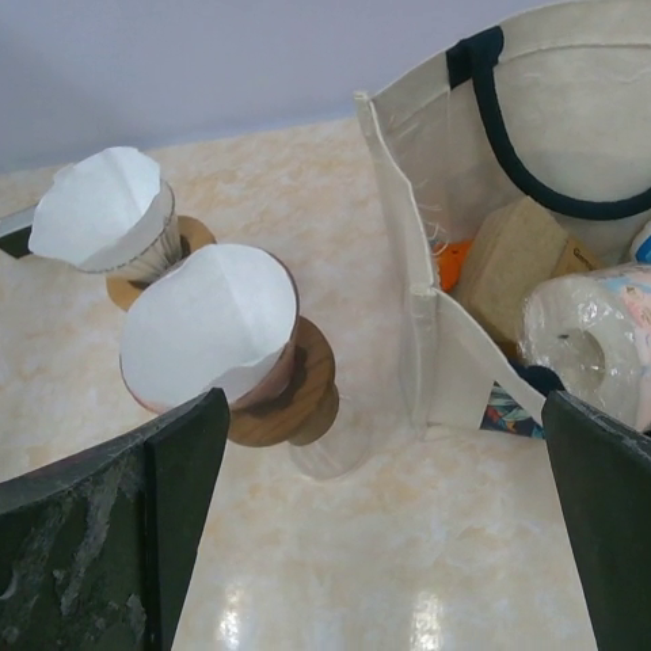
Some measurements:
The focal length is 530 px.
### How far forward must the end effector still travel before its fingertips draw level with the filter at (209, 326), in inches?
Around 5.4 inches.

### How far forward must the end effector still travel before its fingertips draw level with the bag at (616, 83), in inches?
Around 10.4 inches.

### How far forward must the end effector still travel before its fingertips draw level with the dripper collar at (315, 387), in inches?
Around 4.6 inches.

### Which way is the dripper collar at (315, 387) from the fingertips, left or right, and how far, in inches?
Left by 2.0 inches.

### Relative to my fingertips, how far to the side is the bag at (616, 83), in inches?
Right by 5.8 inches.

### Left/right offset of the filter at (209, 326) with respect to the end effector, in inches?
Left by 4.5 inches.

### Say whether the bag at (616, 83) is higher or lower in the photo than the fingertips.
Higher.

